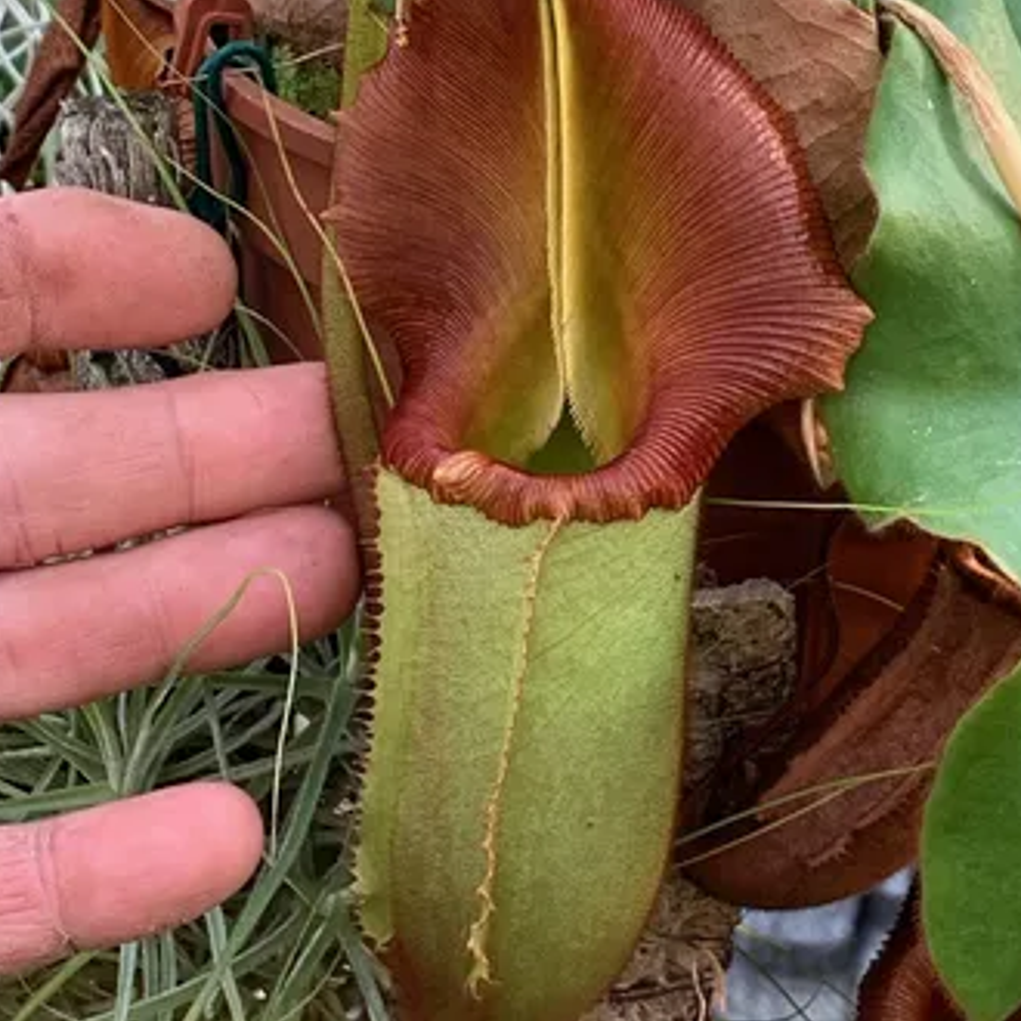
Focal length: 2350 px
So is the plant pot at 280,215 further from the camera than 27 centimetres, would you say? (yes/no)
yes
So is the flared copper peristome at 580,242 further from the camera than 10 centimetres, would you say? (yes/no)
yes
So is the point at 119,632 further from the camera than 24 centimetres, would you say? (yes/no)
yes
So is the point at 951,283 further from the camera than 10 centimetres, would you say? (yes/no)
yes
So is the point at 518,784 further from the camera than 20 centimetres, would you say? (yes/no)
yes
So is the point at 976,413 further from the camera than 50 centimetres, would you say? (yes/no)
no
